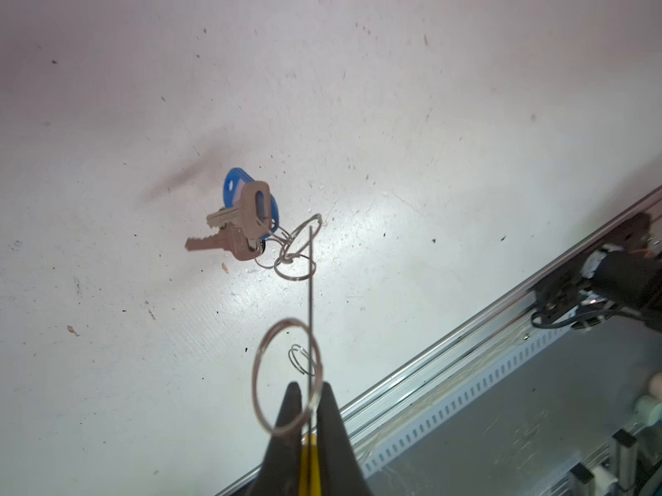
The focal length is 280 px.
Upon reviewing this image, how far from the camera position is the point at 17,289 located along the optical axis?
180 millimetres

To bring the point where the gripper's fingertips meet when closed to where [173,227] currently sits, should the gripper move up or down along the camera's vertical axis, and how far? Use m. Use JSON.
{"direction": "up", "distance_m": 0.065}

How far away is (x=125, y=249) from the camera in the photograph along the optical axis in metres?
0.199

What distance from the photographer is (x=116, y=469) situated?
0.250 m

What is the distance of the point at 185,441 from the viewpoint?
268mm

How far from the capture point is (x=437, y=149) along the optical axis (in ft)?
0.903

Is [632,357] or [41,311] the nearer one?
[41,311]

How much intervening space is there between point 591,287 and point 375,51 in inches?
15.96

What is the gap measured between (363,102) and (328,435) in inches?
9.02

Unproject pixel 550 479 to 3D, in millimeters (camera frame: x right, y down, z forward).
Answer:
(430, 429, 597)

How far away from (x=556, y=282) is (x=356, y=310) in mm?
285

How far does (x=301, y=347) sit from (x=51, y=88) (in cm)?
27.0

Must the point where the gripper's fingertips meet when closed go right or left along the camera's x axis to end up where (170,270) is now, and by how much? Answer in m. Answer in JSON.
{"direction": "left", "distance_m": 0.122}

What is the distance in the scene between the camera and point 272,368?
0.281 meters

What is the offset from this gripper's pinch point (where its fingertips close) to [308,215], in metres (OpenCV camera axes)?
(-0.011, -0.077, 0.152)

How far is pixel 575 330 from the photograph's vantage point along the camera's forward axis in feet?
1.516

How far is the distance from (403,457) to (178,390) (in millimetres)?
320

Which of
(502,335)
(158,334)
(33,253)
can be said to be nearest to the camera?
(33,253)

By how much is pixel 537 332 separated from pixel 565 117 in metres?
0.270

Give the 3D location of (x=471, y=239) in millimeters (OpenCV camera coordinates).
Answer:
(156, -9, 327)

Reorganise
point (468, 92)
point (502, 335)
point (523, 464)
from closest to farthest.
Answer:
point (468, 92) < point (502, 335) < point (523, 464)

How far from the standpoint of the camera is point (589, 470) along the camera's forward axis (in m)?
0.613

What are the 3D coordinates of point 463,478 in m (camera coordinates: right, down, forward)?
(0.213, 0.352, 0.479)

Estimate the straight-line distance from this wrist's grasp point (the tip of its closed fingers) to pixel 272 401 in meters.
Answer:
0.231

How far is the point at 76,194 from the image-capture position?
0.582 feet

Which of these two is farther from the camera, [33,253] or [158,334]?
[158,334]

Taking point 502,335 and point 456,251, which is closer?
point 456,251
